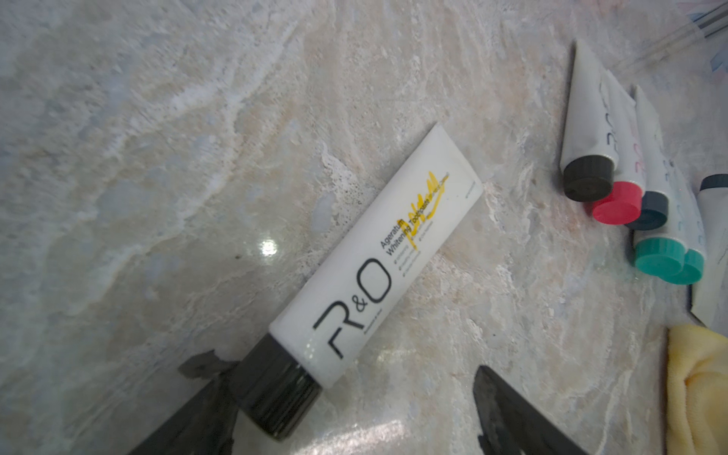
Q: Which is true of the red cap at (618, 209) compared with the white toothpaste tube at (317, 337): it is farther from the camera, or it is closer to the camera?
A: farther
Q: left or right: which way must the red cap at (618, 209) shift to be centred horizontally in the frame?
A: left
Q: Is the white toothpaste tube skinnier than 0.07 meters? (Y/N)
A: Y
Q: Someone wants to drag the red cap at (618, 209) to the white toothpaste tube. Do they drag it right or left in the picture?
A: left
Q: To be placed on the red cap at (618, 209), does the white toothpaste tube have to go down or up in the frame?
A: up
